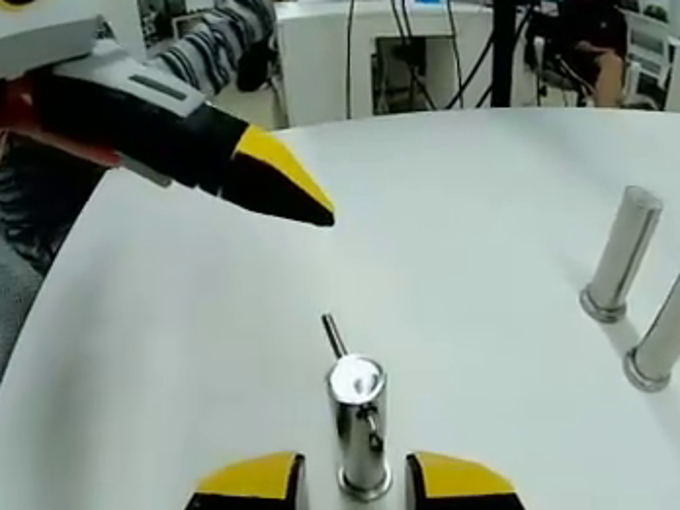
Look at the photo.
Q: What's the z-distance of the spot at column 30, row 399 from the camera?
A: Looks like 15.5 cm.
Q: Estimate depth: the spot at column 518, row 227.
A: It's roughly 23.6 cm from the lens.
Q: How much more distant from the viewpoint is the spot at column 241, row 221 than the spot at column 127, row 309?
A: Just about 5.8 cm.
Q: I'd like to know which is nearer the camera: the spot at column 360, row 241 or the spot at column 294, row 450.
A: The spot at column 294, row 450, by the look of it.
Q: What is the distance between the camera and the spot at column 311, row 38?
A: It's about 164.8 cm away.
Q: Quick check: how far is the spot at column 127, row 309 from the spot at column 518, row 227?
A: Straight line: 23.1 cm.
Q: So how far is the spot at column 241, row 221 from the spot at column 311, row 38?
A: That's roughly 167.3 cm.
